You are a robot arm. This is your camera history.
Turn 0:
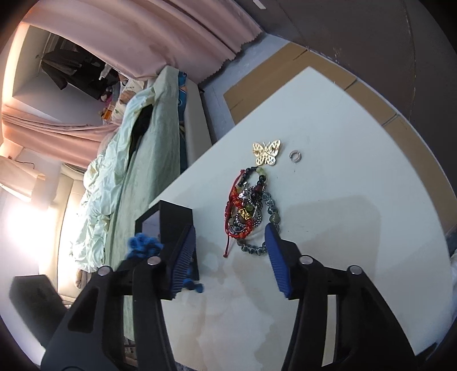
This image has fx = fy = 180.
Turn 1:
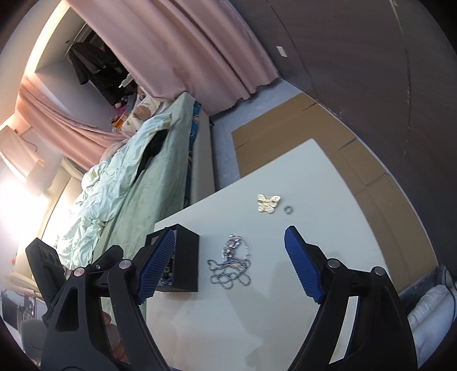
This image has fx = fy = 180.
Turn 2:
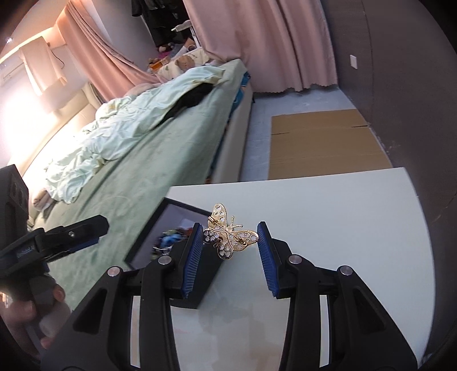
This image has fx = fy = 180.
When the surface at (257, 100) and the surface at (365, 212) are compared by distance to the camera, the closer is the surface at (365, 212).
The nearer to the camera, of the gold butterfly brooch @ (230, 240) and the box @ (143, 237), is the gold butterfly brooch.
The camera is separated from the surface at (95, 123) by 109.2cm.
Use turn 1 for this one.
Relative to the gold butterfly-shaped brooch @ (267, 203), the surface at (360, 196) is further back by 27.8cm.
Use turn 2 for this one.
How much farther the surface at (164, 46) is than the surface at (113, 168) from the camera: 121.5cm.
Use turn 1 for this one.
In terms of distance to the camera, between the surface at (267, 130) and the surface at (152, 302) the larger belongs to the surface at (267, 130).
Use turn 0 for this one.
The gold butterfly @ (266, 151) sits 20.5cm from the camera.
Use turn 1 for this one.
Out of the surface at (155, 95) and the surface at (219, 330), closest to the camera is the surface at (219, 330).
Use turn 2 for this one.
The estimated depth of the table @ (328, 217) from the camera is 19.7cm.
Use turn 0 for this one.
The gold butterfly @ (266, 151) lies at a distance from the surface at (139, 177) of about 49.9cm.
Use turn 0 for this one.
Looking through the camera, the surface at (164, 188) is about 49.4cm away.
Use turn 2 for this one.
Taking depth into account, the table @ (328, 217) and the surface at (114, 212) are 46.0cm apart.
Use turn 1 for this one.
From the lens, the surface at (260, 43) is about 119.1cm away.
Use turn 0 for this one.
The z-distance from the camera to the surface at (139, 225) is 29.1cm.
